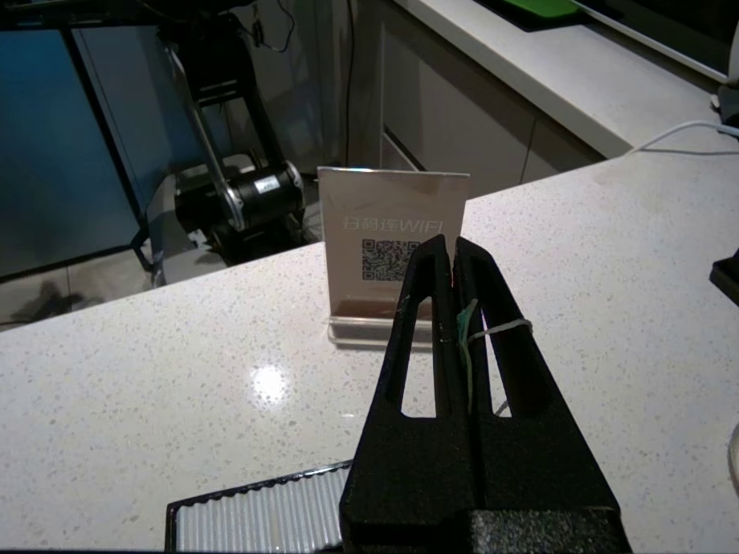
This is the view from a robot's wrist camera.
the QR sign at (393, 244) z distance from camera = 392mm.
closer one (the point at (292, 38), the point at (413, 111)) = The point at (413, 111).
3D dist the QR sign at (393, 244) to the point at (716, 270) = 328mm.
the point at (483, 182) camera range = 1073mm.
